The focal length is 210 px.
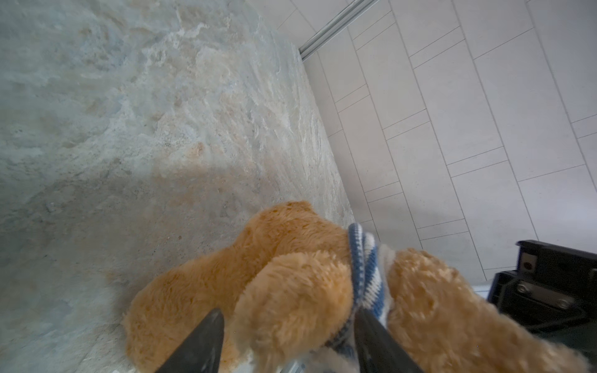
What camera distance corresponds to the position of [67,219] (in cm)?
16.9

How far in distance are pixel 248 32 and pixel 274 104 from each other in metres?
0.175

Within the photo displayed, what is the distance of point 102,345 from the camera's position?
0.541 ft

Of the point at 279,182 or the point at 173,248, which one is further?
the point at 279,182

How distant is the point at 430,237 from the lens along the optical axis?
69.0cm

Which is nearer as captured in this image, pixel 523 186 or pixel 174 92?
pixel 174 92

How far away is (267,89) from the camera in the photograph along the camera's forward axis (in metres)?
0.495

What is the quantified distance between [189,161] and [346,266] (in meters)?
0.241

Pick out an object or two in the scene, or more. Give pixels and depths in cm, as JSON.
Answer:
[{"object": "blue-and-white striped shirt", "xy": [364, 274], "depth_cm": 11.5}]

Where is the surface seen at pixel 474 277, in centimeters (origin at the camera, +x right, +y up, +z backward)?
(57.9, -22.9, -64.5)

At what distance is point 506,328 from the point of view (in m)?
0.100

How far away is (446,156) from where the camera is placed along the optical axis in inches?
25.12

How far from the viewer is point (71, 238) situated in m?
0.168

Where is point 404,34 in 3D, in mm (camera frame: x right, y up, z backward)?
(361, 475, -646)

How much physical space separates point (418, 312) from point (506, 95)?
743mm

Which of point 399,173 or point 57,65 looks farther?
point 399,173

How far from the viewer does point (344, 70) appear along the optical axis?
75.0 cm

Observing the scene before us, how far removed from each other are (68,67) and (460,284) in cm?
35.8
